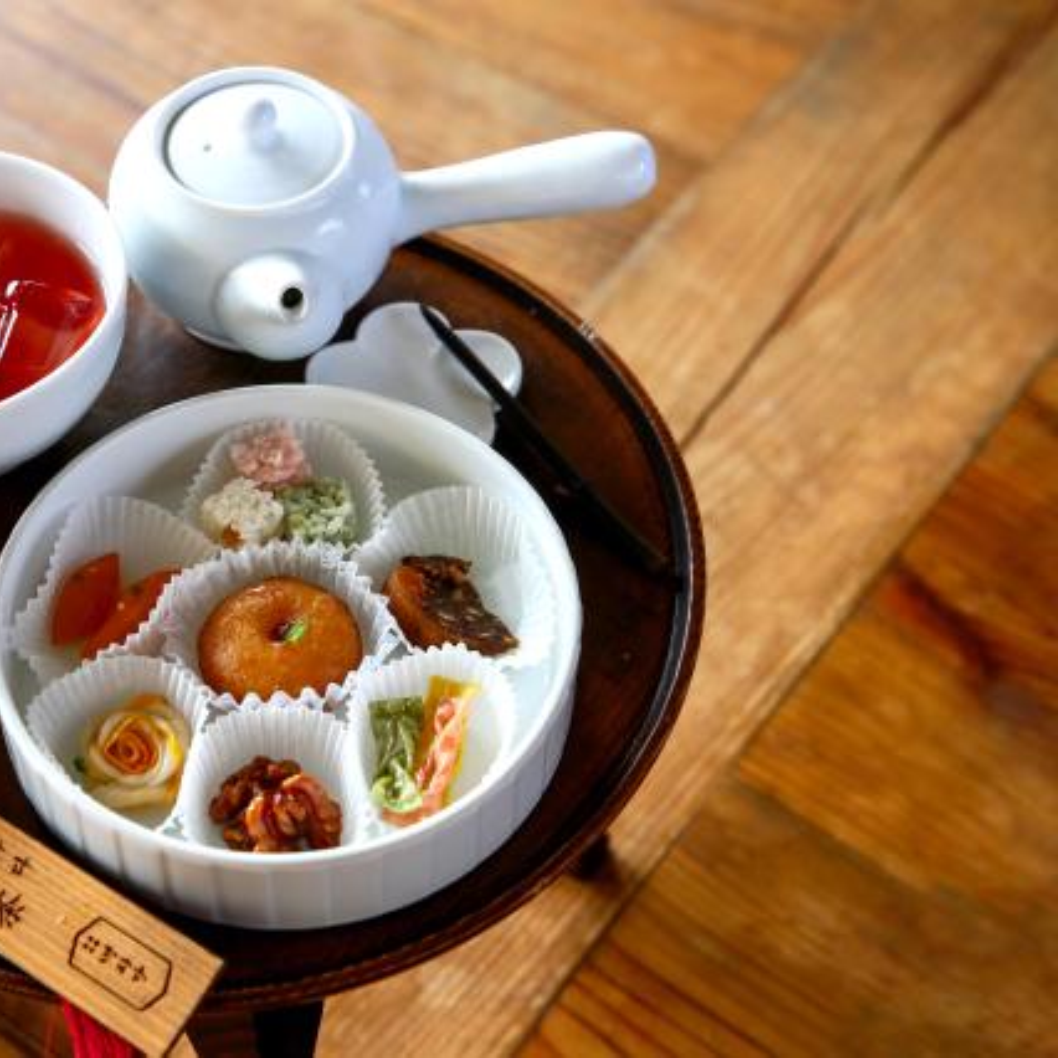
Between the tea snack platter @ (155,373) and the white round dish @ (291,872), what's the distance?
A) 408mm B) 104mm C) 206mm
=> C)
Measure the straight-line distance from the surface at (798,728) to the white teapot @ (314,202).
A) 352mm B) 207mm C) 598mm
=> A)
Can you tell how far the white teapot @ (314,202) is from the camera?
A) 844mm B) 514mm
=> A)
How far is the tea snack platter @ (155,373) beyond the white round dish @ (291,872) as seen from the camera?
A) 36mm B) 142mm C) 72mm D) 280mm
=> B)
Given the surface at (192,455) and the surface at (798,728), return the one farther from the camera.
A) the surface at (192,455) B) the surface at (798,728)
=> B)
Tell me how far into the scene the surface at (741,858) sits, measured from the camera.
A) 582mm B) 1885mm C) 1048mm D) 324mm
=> C)
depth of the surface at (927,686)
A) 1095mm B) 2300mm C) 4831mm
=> A)
